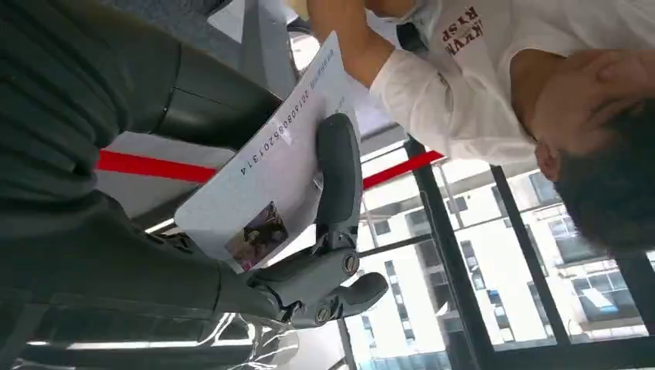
Question: What's the z-distance of point x=260, y=72 from the camera? I need it in millimeters. A rough figure will do. Number only.
Answer: 1192

